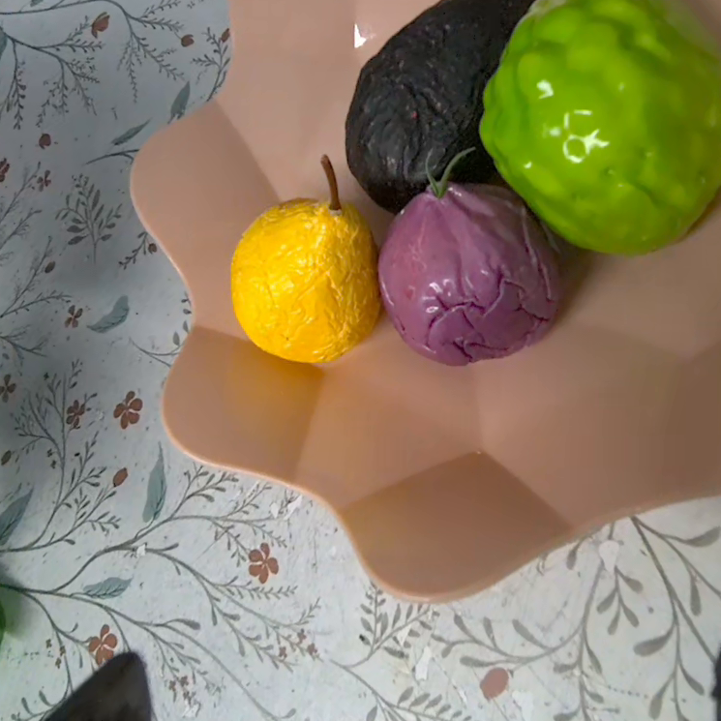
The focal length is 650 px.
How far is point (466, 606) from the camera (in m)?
0.224
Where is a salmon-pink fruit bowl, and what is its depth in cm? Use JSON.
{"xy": [685, 384], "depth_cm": 18.1}
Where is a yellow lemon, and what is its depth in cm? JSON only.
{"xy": [305, 267], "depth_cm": 20.1}
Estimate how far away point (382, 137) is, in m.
0.221
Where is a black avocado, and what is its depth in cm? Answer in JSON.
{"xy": [414, 118], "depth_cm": 21.6}
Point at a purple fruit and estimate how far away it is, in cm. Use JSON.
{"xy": [465, 255], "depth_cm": 19.4}
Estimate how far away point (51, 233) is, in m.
0.366
